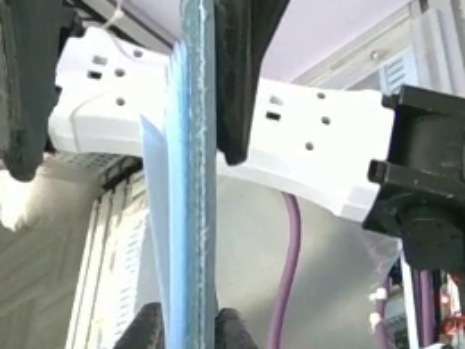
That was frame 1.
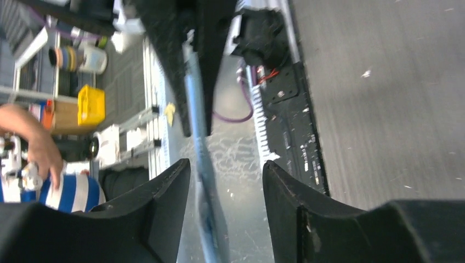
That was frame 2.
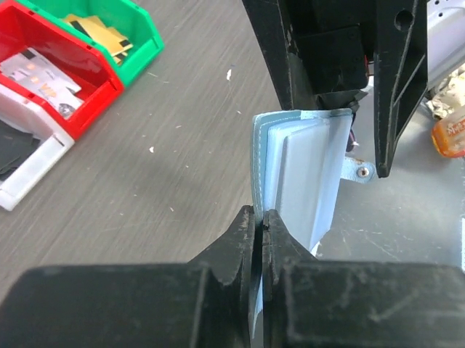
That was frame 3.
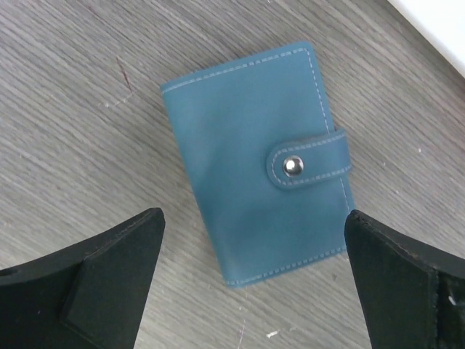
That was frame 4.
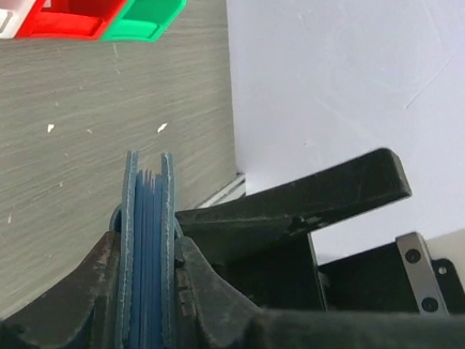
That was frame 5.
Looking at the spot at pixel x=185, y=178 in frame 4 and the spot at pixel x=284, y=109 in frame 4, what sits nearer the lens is the spot at pixel x=284, y=109 in frame 4.
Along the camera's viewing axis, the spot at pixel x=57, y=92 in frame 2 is 317.2 cm out.
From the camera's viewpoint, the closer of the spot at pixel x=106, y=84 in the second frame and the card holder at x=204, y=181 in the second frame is the card holder at x=204, y=181 in the second frame.
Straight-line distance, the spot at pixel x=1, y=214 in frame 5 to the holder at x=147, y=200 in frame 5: 34.3 cm.
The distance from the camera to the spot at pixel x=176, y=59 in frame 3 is 61.7 cm.
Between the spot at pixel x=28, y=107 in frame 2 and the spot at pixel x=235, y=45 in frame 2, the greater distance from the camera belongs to the spot at pixel x=28, y=107 in frame 2.
